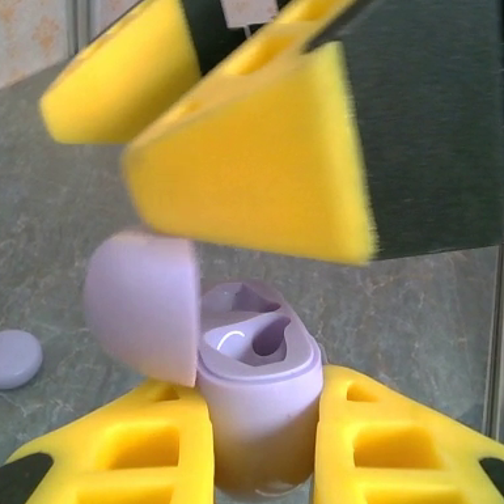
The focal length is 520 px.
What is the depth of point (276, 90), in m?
0.069
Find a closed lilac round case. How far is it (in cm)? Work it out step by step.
Position in the image: (7, 358)
Opposite edges: (7, 330), (7, 389)
Size in pixels = 389 − 330 = 59 px
True size ≈ 4.6 cm
Depth = focal length × true size / size in pixels = 520 × 4.6 / 59 = 40.5 cm
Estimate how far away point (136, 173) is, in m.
0.080
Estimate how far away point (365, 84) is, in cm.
7.0
